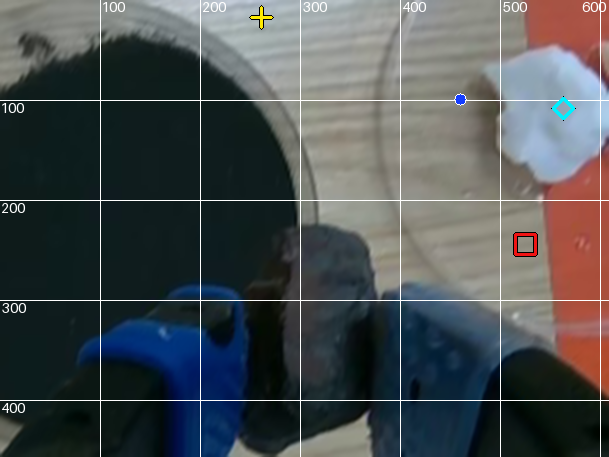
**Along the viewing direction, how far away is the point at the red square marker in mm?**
Approx. 209 millimeters.

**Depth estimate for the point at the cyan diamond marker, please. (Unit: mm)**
Approx. 194 millimeters.

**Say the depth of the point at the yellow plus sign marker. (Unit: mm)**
Approx. 194 millimeters.

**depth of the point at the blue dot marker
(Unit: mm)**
Approx. 205 millimeters.

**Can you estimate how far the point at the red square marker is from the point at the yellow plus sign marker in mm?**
Approx. 76 millimeters.

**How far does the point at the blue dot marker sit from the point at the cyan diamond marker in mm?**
Approx. 22 millimeters.

